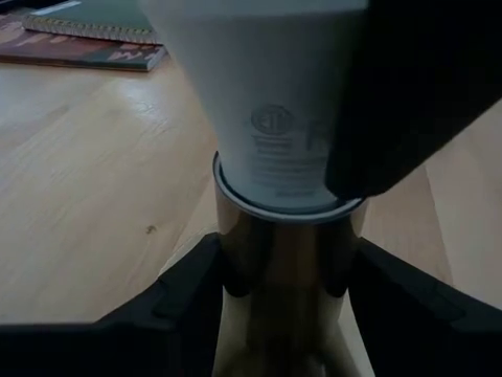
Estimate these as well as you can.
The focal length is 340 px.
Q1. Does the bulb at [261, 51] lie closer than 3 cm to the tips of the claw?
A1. No.

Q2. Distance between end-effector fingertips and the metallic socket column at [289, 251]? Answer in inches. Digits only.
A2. 1.4

